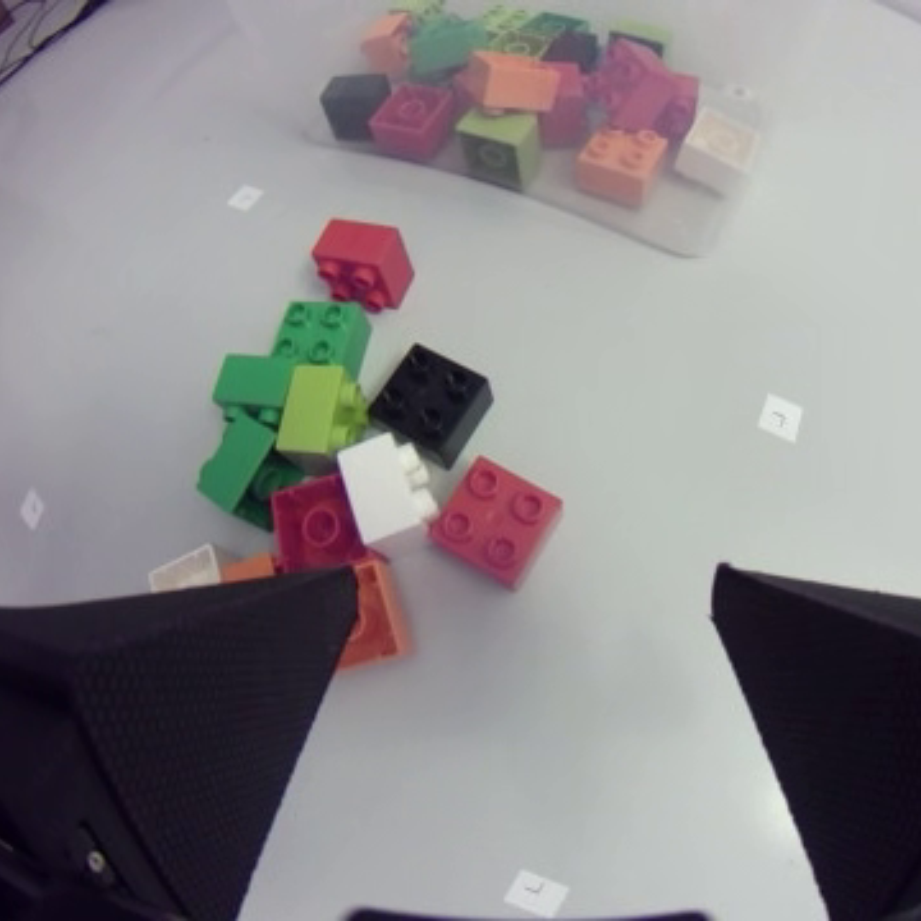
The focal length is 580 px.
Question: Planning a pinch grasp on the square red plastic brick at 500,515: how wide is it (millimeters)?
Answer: It measures about 32 millimeters.

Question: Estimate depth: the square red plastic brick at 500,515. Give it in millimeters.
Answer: Maybe 180 millimeters.

